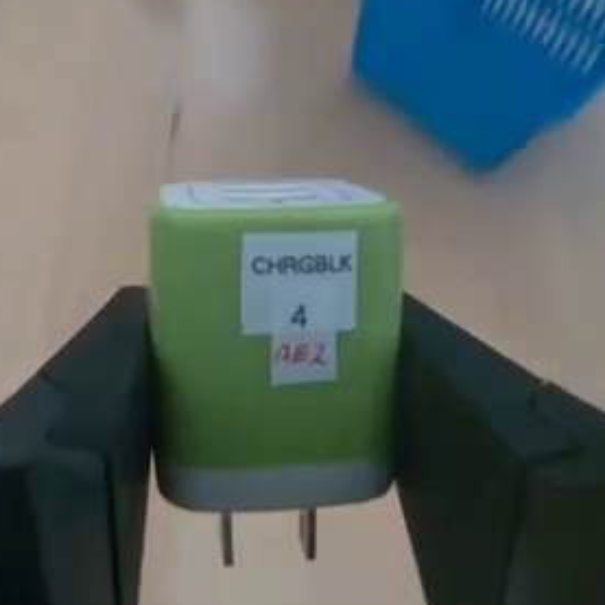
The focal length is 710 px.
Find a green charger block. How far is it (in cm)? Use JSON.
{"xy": [278, 250], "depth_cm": 8.4}
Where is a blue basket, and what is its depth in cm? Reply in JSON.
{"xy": [505, 20], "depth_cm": 42.3}
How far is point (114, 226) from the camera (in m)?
0.285
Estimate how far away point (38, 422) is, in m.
0.066
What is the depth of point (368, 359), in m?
0.086
